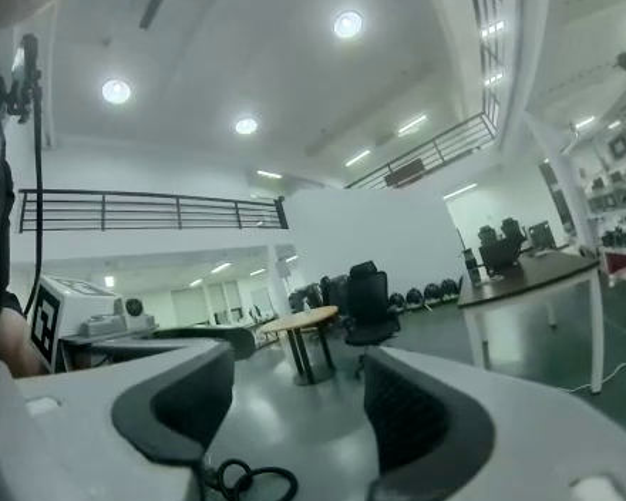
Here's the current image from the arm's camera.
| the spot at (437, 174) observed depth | 17.1 ft |
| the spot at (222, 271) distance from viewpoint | 17.8 ft |
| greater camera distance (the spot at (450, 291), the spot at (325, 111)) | the spot at (325, 111) |
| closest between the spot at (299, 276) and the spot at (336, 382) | the spot at (336, 382) |
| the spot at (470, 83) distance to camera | 13.1 ft |
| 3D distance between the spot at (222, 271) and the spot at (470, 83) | 27.4 ft |
